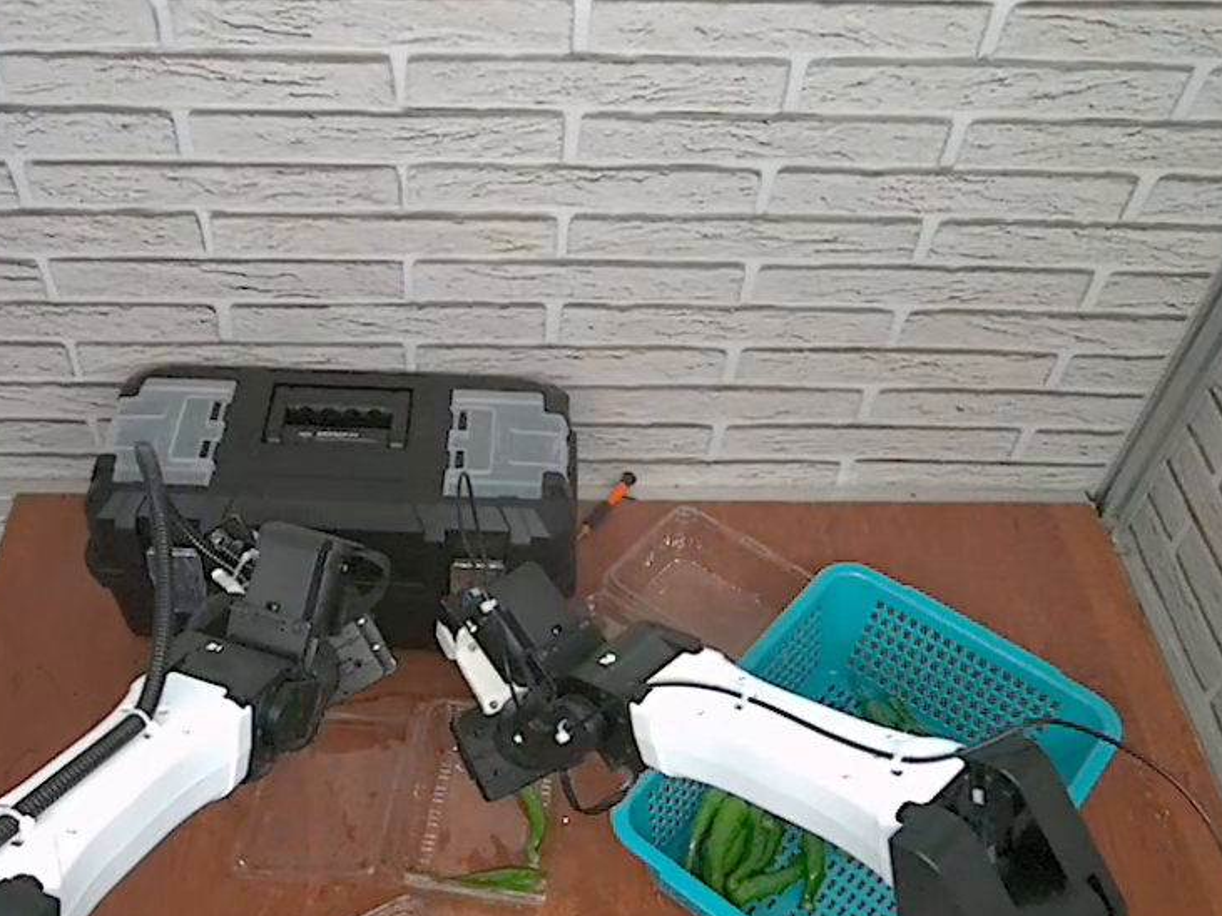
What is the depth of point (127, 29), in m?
0.914
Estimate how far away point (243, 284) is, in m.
1.092
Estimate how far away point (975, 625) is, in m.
1.000
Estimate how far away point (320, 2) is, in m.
0.898
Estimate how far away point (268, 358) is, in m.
1.151
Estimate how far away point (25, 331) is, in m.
1.127
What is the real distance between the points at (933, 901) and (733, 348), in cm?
72.9
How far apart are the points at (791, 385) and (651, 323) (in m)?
0.162
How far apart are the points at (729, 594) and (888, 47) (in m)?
0.484
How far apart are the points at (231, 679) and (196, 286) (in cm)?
57.3
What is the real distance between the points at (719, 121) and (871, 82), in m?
0.119
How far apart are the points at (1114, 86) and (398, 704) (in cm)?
75.1
